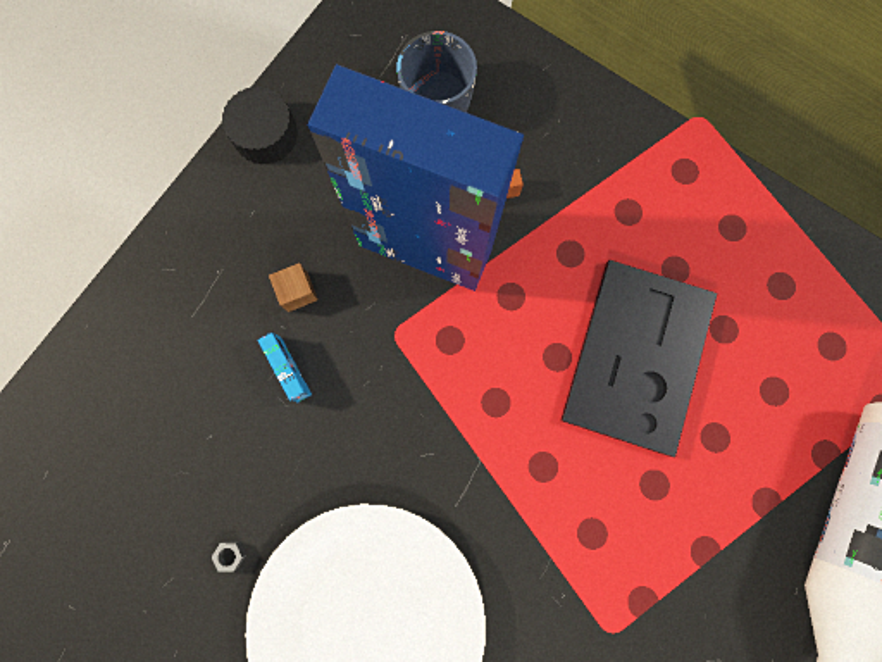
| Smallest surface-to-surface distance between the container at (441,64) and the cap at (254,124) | 8.9 cm |
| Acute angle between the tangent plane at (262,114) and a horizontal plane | 0° |
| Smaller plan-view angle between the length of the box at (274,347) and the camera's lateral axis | 60° |
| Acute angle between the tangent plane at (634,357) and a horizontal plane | 0° |
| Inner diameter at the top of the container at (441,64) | 5.6 cm |
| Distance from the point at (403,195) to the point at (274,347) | 17.4 cm |
